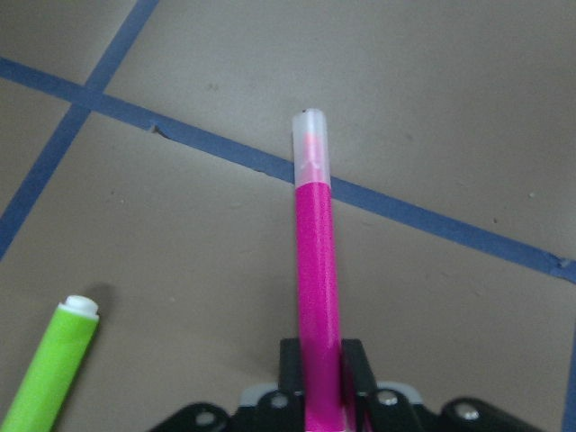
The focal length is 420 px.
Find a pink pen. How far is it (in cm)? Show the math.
Location: (319, 323)
Edges: (298, 272), (335, 269)
Apparent size = sqrt((335 - 298)**2 + (272 - 269)**2) = 37 px
Actual size ~ 1.4 cm
Depth = focal length * actual size / apparent size = 420 * 1.4 / 37 = 15.9 cm
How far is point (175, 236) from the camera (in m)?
0.18
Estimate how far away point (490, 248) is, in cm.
18.0
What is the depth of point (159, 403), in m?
0.16
